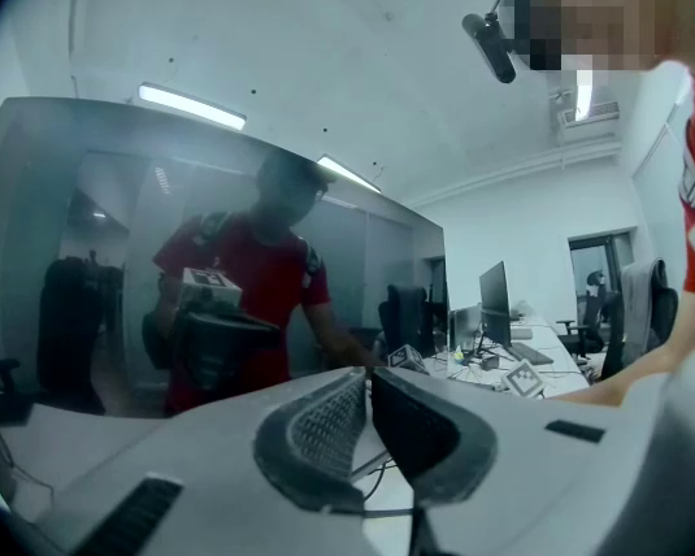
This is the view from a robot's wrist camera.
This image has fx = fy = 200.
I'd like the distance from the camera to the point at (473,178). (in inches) About 99.8 in from the camera.
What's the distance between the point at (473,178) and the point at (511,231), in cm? My estimate is 104.3 cm.
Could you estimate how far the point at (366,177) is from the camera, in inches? 135.9 in, roughly.
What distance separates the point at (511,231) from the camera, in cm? It's about 236.0 cm away.
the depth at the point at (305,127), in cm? It's about 235.9 cm away.
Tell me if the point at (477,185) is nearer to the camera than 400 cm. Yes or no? yes
